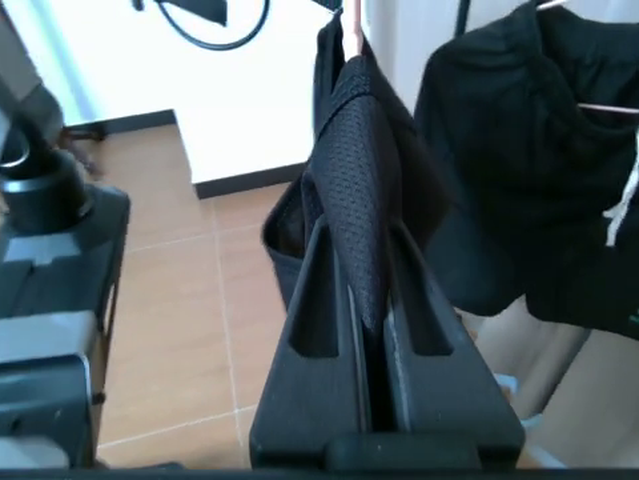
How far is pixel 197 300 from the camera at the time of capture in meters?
1.51

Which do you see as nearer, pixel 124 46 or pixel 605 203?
pixel 605 203

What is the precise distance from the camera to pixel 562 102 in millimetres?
482

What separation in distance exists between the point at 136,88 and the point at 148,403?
1.75m

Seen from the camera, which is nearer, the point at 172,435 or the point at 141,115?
the point at 172,435

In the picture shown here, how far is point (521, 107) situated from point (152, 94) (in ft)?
7.46

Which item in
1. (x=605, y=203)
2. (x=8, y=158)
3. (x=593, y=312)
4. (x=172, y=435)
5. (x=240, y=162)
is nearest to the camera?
(x=8, y=158)

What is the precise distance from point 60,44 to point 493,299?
231.7cm

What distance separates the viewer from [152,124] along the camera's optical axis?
2.44m

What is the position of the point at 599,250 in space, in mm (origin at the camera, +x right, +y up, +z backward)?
(393, -14, -591)

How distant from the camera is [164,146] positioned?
2.29 meters

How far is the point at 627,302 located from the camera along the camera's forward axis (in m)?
0.65

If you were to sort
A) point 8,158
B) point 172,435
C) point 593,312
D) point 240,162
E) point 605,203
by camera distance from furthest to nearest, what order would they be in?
1. point 240,162
2. point 172,435
3. point 593,312
4. point 605,203
5. point 8,158

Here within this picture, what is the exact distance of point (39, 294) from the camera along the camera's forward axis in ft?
1.45

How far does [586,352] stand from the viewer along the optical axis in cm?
91.1

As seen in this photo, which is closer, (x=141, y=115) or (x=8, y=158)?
(x=8, y=158)

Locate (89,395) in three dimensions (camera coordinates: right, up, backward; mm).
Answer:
(-211, -142, -391)

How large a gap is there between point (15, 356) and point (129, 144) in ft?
7.08

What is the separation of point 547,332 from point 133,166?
1.97m

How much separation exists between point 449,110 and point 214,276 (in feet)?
4.06

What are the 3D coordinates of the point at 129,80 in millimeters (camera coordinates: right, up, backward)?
(-1012, 847, -2274)

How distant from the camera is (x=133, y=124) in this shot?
2408 mm

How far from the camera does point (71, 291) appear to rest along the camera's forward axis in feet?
1.47
